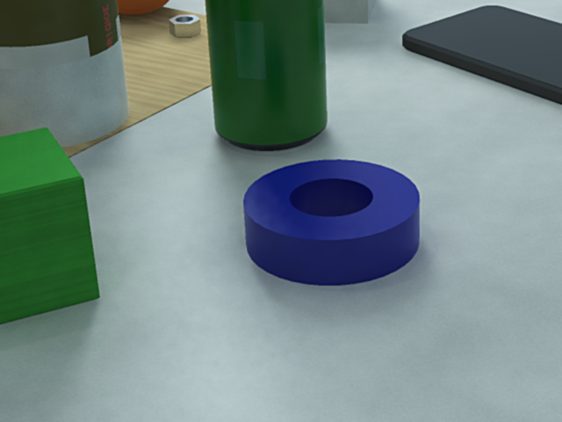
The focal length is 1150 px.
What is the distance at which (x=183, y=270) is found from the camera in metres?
0.43

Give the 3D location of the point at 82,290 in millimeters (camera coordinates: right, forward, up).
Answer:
(-71, 412, -28)

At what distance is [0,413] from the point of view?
359 mm

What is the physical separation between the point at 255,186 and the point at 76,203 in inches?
3.17

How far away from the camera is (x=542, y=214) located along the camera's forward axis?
45.9 centimetres

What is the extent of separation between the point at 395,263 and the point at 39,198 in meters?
0.13

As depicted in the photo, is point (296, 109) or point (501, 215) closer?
point (501, 215)

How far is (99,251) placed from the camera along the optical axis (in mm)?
448

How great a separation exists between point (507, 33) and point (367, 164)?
0.20m

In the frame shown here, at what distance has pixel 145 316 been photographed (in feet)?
1.33

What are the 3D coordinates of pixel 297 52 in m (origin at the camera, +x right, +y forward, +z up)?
(0.007, 0.501, 0.069)

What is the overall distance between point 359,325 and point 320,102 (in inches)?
6.17

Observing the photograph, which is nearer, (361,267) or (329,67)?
(361,267)

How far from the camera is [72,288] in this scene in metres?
0.41

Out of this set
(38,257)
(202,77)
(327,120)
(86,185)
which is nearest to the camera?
(38,257)

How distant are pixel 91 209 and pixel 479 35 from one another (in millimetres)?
254

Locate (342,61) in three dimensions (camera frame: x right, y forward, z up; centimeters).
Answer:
(3.3, 62.2, 8.1)

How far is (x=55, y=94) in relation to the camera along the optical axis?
523mm

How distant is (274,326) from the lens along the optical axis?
39.6cm

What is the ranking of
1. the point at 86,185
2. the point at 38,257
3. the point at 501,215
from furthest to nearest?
the point at 86,185
the point at 501,215
the point at 38,257

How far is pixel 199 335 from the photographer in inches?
15.47

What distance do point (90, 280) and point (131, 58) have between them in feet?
0.83
